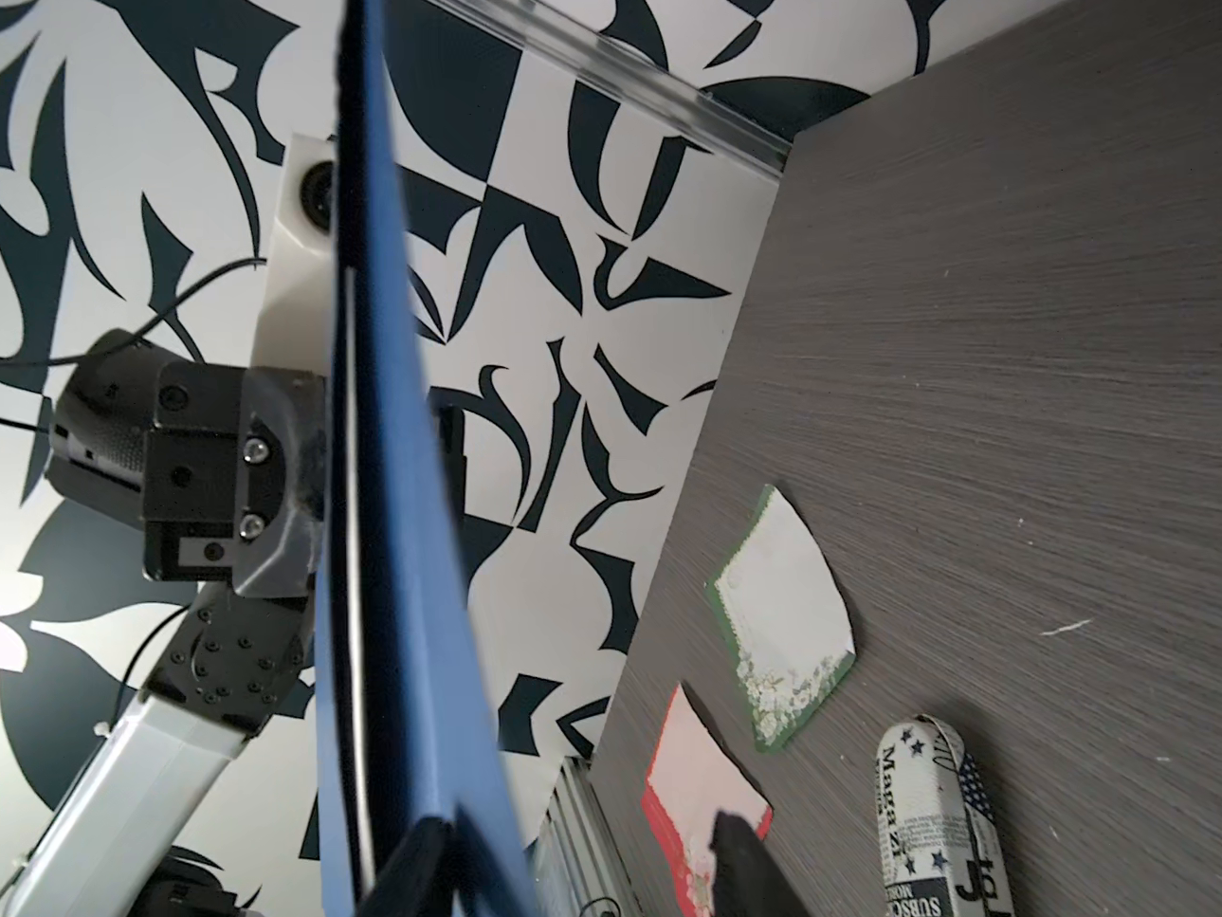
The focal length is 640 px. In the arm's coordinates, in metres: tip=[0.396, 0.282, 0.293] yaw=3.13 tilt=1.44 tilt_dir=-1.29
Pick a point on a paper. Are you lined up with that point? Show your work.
Paper: at (775, 596)
Going straight down, the gripper lands at: (597, 845)
Offset right in the image ≈ -0.226 m, ignoring height (the point only appears right of the landing spot because of the viewpoint)
Offset up in the image ≈ 0.268 m
Image right, in the arm's axes = (cos(yaw), sin(yaw)) = (cos(3.13), sin(3.13)) = (-1.000, 0.012)
Image up, in the arm's axes = (-sin(yaw), cos(yaw)) = (-0.012, -1.000)
Move = offset right · image right + offset up · image up = -0.226 · (-1.000, 0.012) + 0.268 · (-0.012, -1.000) = (0.223, -0.271) m
New position = tip + move = (0.396, 0.282) + (0.223, -0.271) = (0.619, 0.011) m
Length of the move = √(0.223² + (-0.271)²) = 0.351 m
Lined up (within 0.02 m)? 0.351 ≥ 0.02, so no
